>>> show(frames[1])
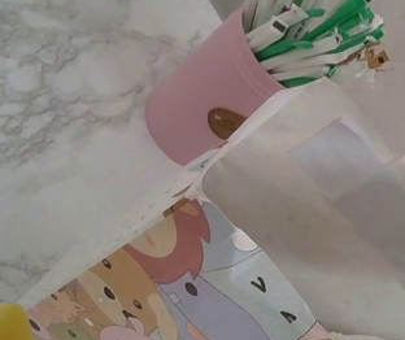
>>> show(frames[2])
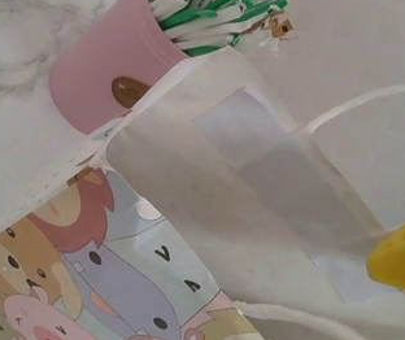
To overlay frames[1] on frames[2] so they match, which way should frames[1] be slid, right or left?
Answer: left
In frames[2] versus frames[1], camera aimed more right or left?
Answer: right
